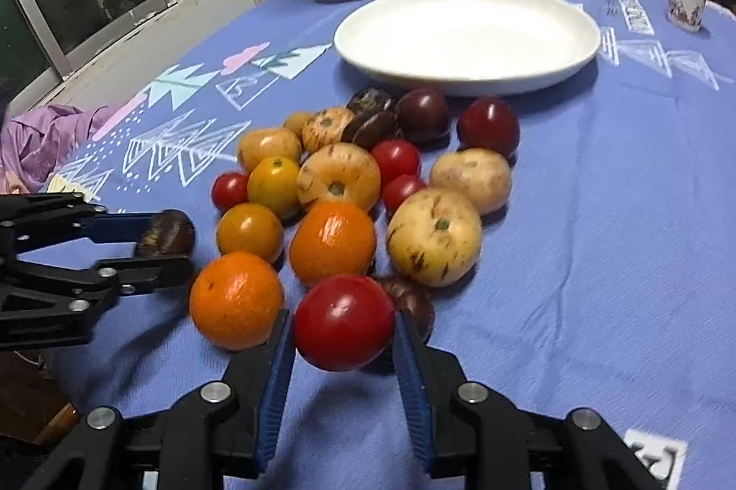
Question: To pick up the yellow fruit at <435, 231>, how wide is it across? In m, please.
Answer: 0.043 m.

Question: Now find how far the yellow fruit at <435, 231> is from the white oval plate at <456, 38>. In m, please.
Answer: 0.286 m.

